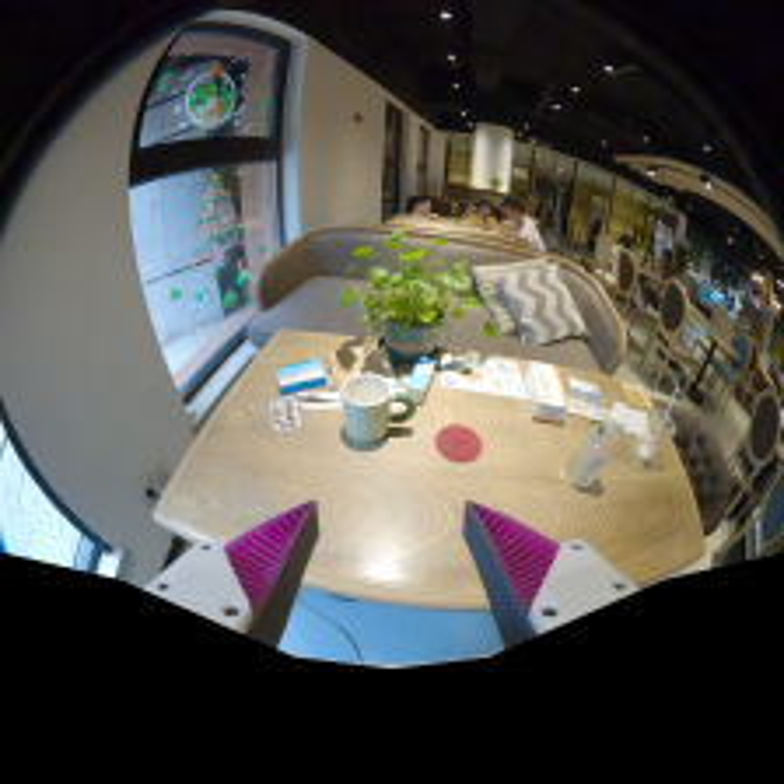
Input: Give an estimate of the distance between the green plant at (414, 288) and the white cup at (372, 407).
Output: ~0.28 m
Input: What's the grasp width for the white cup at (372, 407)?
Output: ~0.10 m
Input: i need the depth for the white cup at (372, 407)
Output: ~0.49 m
